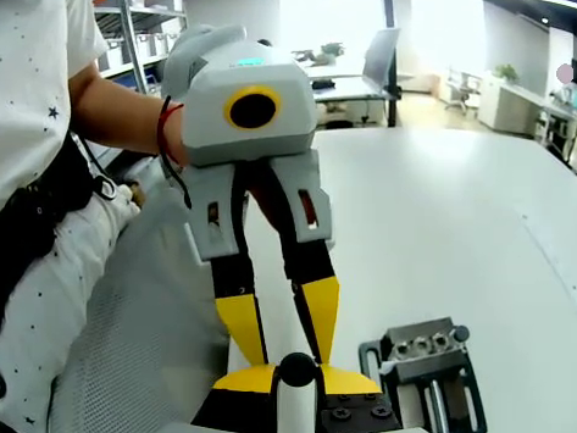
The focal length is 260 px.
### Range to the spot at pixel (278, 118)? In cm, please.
Around 13.0 cm

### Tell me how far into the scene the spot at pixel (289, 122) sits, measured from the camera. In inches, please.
Around 5.3 in

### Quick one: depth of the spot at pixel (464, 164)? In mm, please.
Around 562 mm

